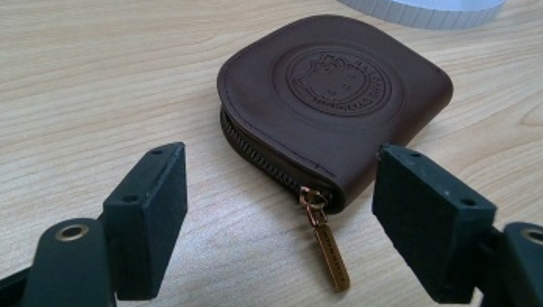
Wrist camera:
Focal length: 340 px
Would pixel column 525, row 45 be more than 20 cm from the camera in this shot?
yes

Between pixel column 91, row 292 and pixel column 350, row 197, what's closest to the camera?
Pixel column 91, row 292, it seems.

depth of pixel column 414, row 64
(Unit: cm)
It's roughly 17.6 cm from the lens.

In this picture, how far from the camera is pixel column 156, row 211? (Unit: cm)
7.5 cm from the camera.

